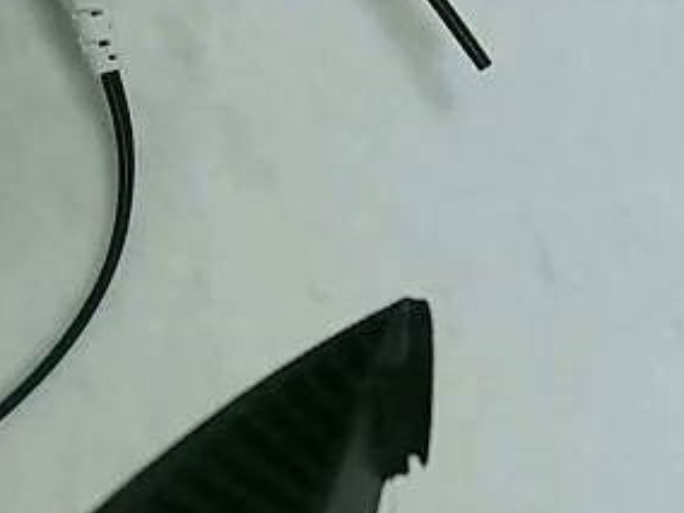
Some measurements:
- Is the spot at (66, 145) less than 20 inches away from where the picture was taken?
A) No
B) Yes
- B) Yes
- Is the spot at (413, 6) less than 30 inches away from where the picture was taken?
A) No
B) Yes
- B) Yes
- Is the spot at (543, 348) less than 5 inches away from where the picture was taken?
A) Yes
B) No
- B) No
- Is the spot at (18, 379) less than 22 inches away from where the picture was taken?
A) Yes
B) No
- A) Yes
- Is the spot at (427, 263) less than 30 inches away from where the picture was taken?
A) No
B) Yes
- B) Yes
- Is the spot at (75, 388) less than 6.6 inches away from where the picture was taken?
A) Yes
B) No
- B) No
